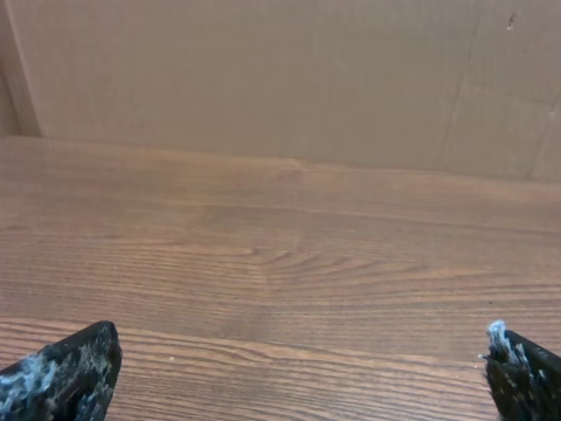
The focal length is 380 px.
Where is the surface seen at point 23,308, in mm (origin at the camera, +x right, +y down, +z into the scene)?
(-214, 82, 332)

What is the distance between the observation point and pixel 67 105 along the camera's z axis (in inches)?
25.24

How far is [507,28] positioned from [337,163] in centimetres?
30.0

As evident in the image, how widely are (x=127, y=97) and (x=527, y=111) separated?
0.611 metres

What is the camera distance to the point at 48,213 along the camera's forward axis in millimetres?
464

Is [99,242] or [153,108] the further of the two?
[153,108]

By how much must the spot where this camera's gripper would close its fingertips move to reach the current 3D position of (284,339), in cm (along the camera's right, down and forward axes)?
(-0.3, 6.9, 20.9)

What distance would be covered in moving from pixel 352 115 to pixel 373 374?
40.3 cm

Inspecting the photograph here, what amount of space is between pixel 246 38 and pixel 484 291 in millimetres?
450

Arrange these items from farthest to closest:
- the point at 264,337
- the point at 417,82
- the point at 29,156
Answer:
1. the point at 29,156
2. the point at 417,82
3. the point at 264,337

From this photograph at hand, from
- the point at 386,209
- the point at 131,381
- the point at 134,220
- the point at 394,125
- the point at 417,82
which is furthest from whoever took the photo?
the point at 394,125

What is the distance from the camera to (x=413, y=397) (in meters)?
0.259

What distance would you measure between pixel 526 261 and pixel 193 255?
0.356 m

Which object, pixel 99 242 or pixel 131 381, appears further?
pixel 99 242

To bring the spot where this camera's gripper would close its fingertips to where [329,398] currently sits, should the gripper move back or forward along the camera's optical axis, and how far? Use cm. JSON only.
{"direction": "forward", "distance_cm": 16.4}

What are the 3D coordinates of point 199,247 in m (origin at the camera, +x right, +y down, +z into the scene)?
(-0.085, 0.039, 0.409)

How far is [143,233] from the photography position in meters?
0.430

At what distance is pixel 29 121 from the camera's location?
66.4cm

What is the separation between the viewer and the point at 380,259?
1.291 ft

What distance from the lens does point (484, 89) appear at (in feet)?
1.726

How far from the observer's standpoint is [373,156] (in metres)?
0.600

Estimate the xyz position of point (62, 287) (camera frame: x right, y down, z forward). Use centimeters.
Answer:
(-19.5, 6.9, 35.5)

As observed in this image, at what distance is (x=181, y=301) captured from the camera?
1.116 ft

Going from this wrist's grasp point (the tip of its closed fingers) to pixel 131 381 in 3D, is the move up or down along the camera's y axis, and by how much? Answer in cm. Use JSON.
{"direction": "down", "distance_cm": 8.6}

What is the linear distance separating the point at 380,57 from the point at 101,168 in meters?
0.434

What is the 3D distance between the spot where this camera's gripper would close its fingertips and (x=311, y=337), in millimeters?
222

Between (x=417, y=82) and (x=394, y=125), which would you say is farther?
(x=394, y=125)
